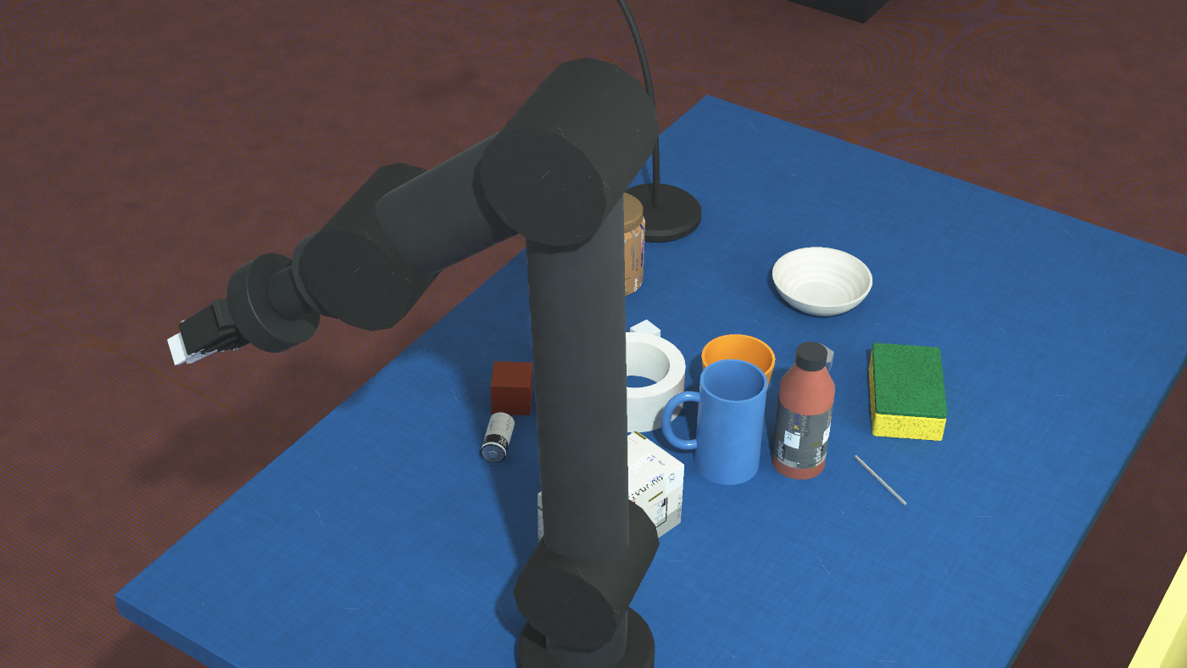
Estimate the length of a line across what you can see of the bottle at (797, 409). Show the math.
Real size ≈ 5.2 cm
Edge pixels: (778, 407), (831, 413)
Size in the image = sqrt((831 - 778)^2 + (413 - 407)^2) = 53 px
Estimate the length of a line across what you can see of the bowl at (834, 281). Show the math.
Real size ≈ 11.2 cm
Edge pixels: (774, 281), (872, 281)
Size in the image = 872 - 774 = 98 px
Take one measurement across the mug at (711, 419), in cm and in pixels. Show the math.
Real size ≈ 12.0 cm
Edge pixels: (706, 478), (718, 361)
Size in the image = sqrt((718 - 706)^2 + (478 - 361)^2) = 118 px
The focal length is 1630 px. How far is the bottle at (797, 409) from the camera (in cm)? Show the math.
Distance from the camera = focal length * real size / size in the image = 1630 * 5.2 / 53 = 159.9 cm
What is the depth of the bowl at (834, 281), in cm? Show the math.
Distance from the camera = focal length * real size / size in the image = 1630 * 11.2 / 98 = 186.3 cm
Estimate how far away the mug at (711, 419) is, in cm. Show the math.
Distance from the camera = focal length * real size / size in the image = 1630 * 12.0 / 118 = 165.8 cm
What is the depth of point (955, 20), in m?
4.140
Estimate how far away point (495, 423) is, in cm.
167.9
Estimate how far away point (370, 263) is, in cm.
122.3
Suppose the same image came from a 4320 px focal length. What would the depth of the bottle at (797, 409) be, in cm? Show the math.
Distance from the camera = focal length * real size / size in the image = 4320 * 5.2 / 53 = 423.8 cm
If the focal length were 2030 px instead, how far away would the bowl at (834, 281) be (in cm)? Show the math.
Distance from the camera = focal length * real size / size in the image = 2030 * 11.2 / 98 = 232.0 cm
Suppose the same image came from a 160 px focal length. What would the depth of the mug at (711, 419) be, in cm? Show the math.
Distance from the camera = focal length * real size / size in the image = 160 * 12.0 / 118 = 16.3 cm
